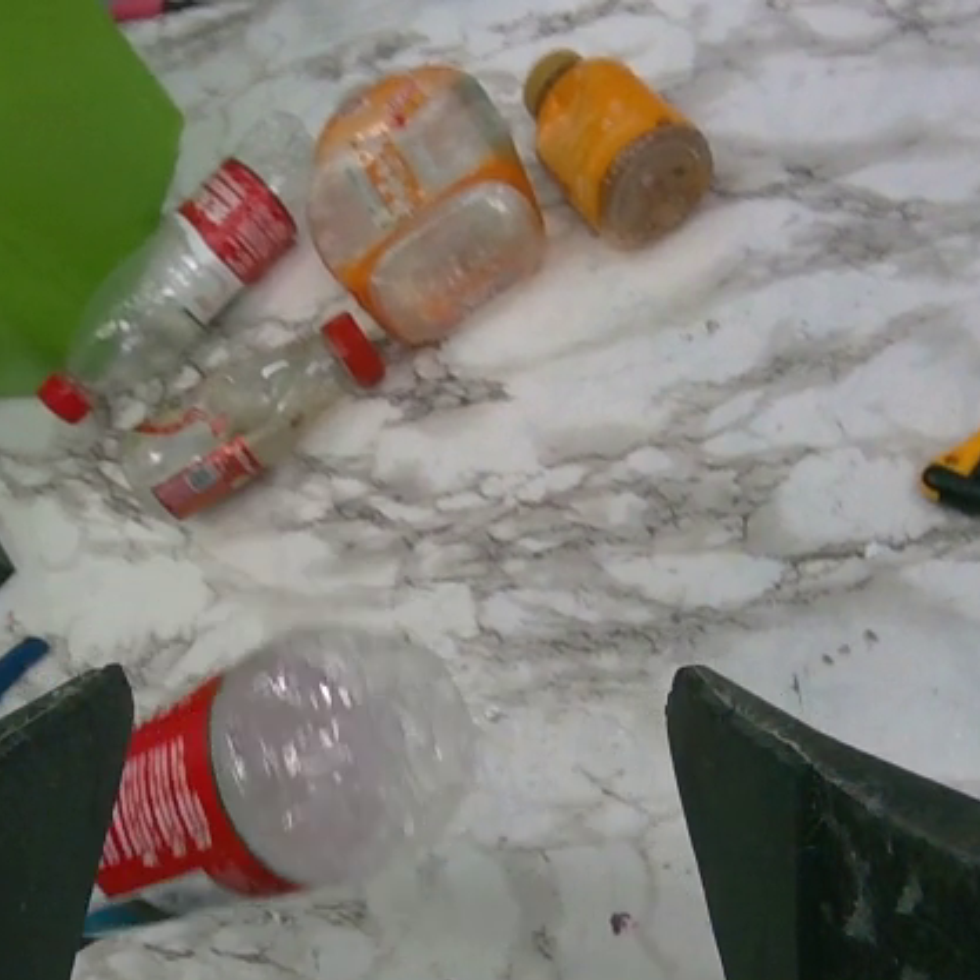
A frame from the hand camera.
- State whether the gold cap appears left or right of the gripper.
- right
- Tool tip moves 0.2 m along its heading. Still short of the gold cap afterwards? Return a boolean.
- true
- Can you tell me the distance from the gripper's fingers to the orange bottle at (x=635, y=165)?
- 0.364 m
